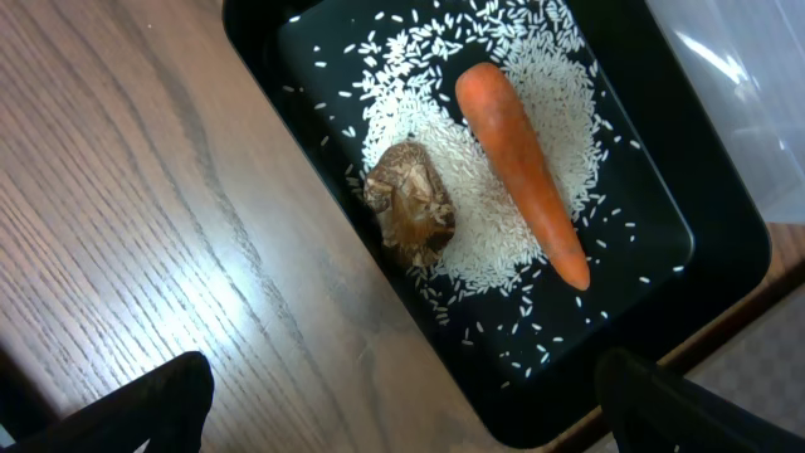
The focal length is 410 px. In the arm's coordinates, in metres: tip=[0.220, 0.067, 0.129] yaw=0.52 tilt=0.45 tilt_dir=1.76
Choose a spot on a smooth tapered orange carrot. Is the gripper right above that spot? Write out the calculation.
Smooth tapered orange carrot: at (491, 105)
Spot straight below the gripper: (365, 276)
Gap right in the picture: about 0.061 m
Gap up in the picture: about 0.093 m
Picture right, in the arm's axes = (cos(yaw), sin(yaw)) = (cos(0.52), sin(0.52)) = (0.868, 0.497)
Picture up, in the arm's axes = (-sin(yaw), cos(yaw)) = (-0.497, 0.868)
Move = gap right * picture right + gap up * picture up = 0.061 * (0.868, 0.497) + 0.093 * (-0.497, 0.868) = (0.007, 0.111) m
Goal = tip + move = (0.220, 0.067) + (0.007, 0.111) = (0.227, 0.178) m
Length of the move = sqrt(0.007^2 + 0.111^2) = 0.111 m
Lined up (within 0.02 m)? 0.111 >= 0.02, so no
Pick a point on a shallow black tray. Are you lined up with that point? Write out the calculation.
Shallow black tray: at (706, 218)
Spot straight below the gripper: (365, 276)
Gap right in the picture: about 0.204 m
Gap up in the picture: about 0.036 m
Picture right, in the arm's axes = (cos(yaw), sin(yaw)) = (cos(0.52), sin(0.52)) = (0.868, 0.497)
Picture up, in the arm's axes = (-sin(yaw), cos(yaw)) = (-0.497, 0.868)
Move = gap right * picture right + gap up * picture up = 0.204 * (0.868, 0.497) + 0.036 * (-0.497, 0.868) = (0.159, 0.133) m
Goal = tip + move = (0.220, 0.067) + (0.159, 0.133) = (0.379, 0.200) m
Length of the move = sqrt(0.159^2 + 0.133^2) = 0.207 m
Lined up (within 0.02 m)? 0.207 >= 0.02, so no
